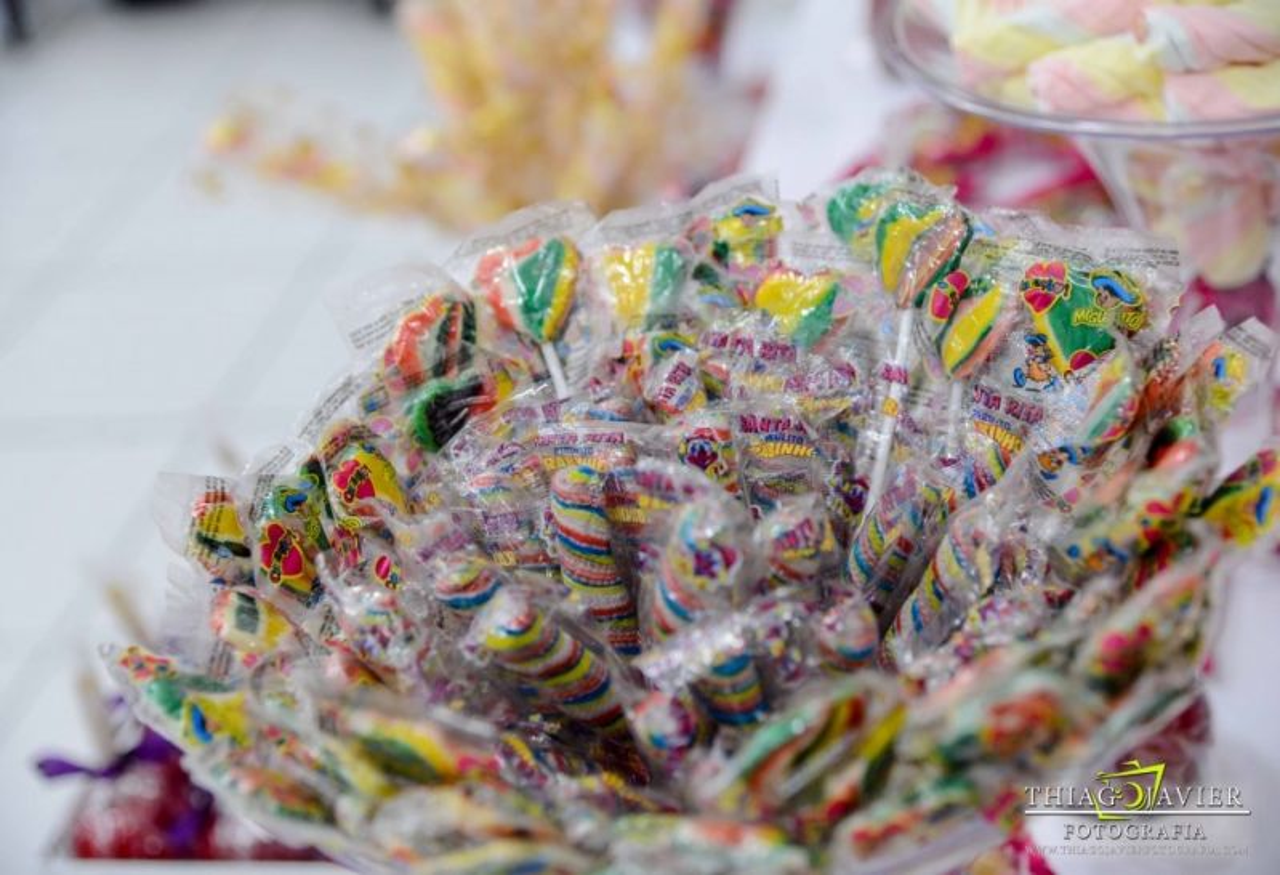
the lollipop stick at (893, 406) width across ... 0.3 cm.
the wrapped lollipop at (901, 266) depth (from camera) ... 56.0 cm.
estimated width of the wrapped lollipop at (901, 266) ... 3.7 cm.
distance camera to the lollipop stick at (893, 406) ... 55.0 cm.
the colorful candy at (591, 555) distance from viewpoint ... 52.5 cm.
